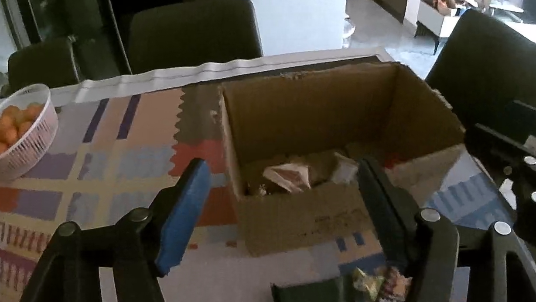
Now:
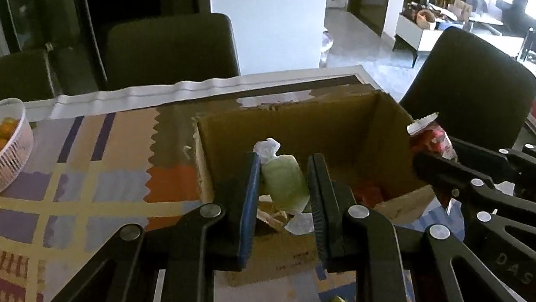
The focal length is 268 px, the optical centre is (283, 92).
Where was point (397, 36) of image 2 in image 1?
[419, 23]
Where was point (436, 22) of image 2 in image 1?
[457, 8]
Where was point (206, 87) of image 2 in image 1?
[230, 67]
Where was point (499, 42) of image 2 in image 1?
[520, 28]
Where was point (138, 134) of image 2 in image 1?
[163, 113]
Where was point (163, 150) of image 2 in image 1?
[188, 127]
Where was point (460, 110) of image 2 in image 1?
[480, 92]
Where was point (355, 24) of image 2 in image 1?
[377, 10]
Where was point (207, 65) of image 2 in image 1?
[231, 47]
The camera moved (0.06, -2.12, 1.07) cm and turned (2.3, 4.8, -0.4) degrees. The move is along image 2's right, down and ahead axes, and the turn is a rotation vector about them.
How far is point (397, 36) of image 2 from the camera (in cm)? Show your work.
In image 1: (419, 23)
Lens distortion: too large to triangulate
Depth by eye ≈ 246.0 cm
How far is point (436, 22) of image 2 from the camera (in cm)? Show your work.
In image 1: (457, 8)
Lens distortion: too large to triangulate
Depth by eye ≈ 198.6 cm
